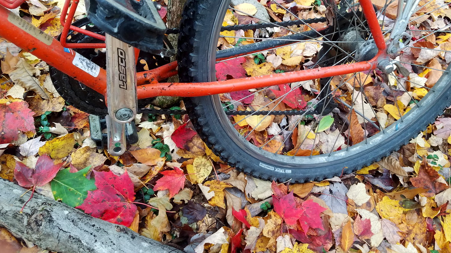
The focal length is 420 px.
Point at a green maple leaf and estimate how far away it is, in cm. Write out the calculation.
Location: (72, 187)
Edge pixels: (52, 191), (94, 180)
Apparent size = √((94 - 52)² + (191 - 180)²) = 43 px
Physical size ≈ 5.5 cm
Distance = focal length · physical size / apparent size = 420 · 5.5 / 43 = 53.7 cm
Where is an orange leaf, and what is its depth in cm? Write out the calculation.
Location: (356, 129)
Edge pixels: (352, 109), (358, 143)
Apparent size = √((358 - 352)² + (143 - 109)²) = 35 px
Physical size ≈ 5.5 cm
Distance = focal length · physical size / apparent size = 420 · 5.5 / 35 = 66.0 cm
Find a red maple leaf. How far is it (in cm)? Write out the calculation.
Location: (111, 198)
Edge pixels: (94, 172), (129, 225)
Apparent size = √((129 - 94)² + (225 - 172)²) = 64 px
Physical size ≈ 7.9 cm
Distance = focal length · physical size / apparent size = 420 · 7.9 / 64 = 51.8 cm
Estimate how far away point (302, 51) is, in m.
0.750
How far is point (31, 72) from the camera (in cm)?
62.1
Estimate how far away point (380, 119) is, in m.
0.710
